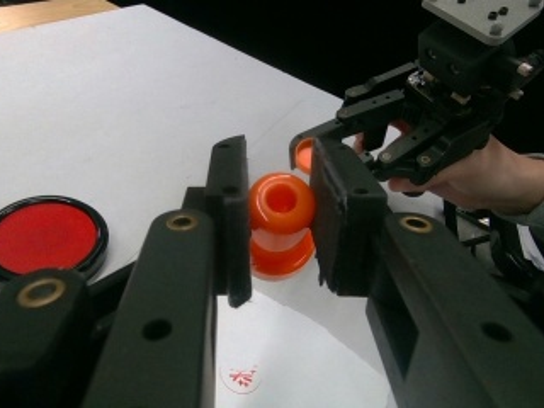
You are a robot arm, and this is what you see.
deeper of the small orange spool-shaped stamp seen at <281, 204> and the spot at <28, 62>: the spot at <28, 62>
sensor-to-spot at <184, 267> distance: 6 cm
farther from viewpoint the spot at <16, 53> vs the spot at <249, 226>: the spot at <16, 53>
the spot at <260, 357> distance to camera: 21 cm
camera-to-spot at <29, 291> distance: 6 cm
the spot at <28, 62> distance from the spot at <249, 226>: 39 cm
straight-line distance the small orange spool-shaped stamp seen at <281, 204> to the spot at <29, 291>: 6 cm
